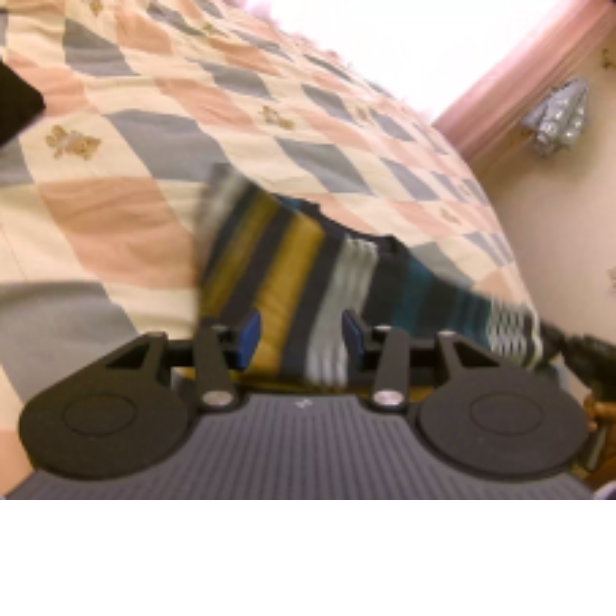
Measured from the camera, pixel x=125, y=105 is 0.29 m away.
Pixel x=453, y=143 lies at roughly 1.72 m from the camera.
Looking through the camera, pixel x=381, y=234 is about 0.46 m away.
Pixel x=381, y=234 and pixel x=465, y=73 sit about 1.63 m from each other.
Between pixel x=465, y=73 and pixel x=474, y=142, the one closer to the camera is pixel x=465, y=73.
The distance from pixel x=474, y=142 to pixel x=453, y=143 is 0.16 m.
